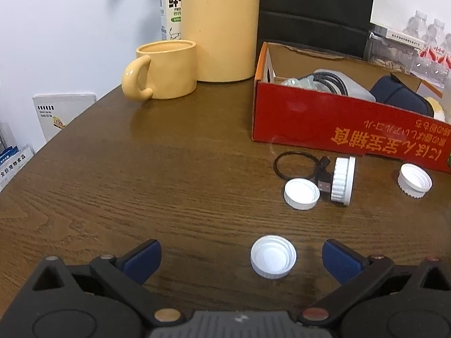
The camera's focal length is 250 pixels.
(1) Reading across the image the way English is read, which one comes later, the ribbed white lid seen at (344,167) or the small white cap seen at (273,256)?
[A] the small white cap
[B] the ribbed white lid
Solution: [B] the ribbed white lid
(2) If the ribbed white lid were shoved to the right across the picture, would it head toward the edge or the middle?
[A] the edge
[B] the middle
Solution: [A] the edge
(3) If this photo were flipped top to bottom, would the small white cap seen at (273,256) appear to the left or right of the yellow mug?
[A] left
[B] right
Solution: [B] right
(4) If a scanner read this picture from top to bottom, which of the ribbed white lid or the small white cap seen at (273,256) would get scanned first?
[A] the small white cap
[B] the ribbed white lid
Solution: [B] the ribbed white lid
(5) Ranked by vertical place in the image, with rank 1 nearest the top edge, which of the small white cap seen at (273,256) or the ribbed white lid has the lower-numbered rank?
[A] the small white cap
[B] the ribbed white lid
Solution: [B] the ribbed white lid
